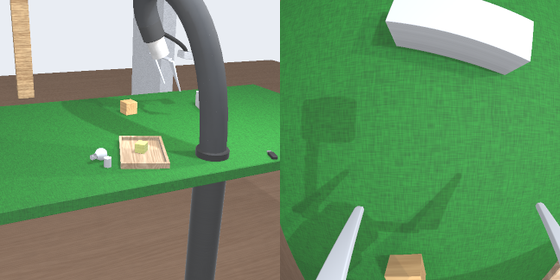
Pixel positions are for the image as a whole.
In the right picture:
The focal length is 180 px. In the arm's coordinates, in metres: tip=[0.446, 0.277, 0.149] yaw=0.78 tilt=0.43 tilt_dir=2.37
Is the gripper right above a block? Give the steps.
Block: at (463, 31)
Where the gripper would land: (443, 168)
Offset right in the image: about 0.009 m
Offset up in the image: about 0.121 m
Image right, in the arm's axes = (cos(yaw), sin(yaw)) = (cos(0.78), sin(0.78)) = (0.711, 0.703)
Image up, in the arm's axes = (-sin(yaw), cos(yaw)) = (-0.703, 0.711)
Move = offset right * image right + offset up * image up = 0.009 * (0.711, 0.703) + 0.121 * (-0.703, 0.711) = (-0.079, 0.092) m
Goal = tip + move = (0.446, 0.277) + (-0.079, 0.092) = (0.367, 0.369) m
Length of the move = sqrt((-0.079)^2 + 0.092^2) = 0.121 m
Lined up (within 0.02 m)? 0.121 >= 0.02, so no
